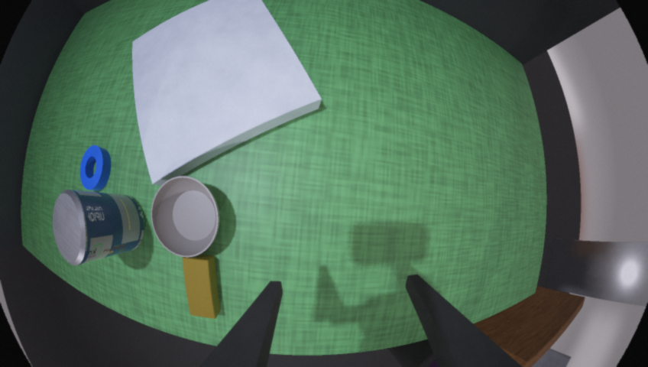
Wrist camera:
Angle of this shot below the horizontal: 79°
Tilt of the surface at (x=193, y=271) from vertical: 90°
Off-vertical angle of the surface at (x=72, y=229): 90°
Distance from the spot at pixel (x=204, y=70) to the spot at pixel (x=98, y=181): 21.3 centimeters
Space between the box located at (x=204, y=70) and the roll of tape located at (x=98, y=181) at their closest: 8.3 centimeters
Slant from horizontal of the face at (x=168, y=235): 66°
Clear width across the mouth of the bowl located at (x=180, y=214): 8.0 centimeters
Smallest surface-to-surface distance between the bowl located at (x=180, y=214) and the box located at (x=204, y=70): 1.1 centimeters
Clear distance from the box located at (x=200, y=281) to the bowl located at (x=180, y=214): 0.7 centimeters
